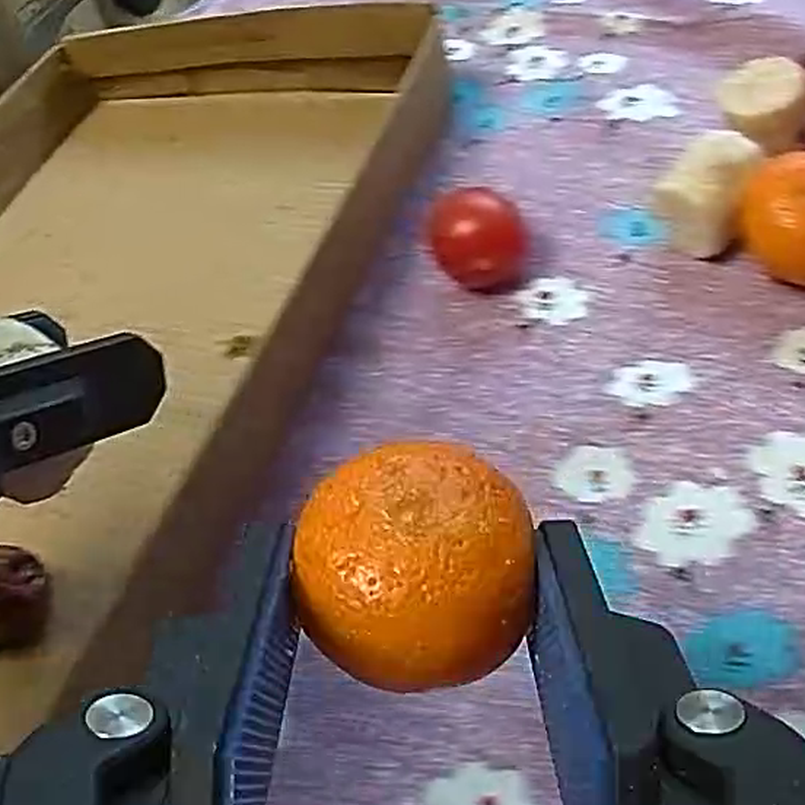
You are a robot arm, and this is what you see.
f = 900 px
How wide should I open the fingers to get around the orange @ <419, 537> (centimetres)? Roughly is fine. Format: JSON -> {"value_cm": 3}
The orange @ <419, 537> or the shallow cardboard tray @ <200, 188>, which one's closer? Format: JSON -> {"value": "orange"}
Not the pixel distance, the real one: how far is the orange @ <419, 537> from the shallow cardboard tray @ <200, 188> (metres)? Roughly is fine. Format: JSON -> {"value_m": 0.27}
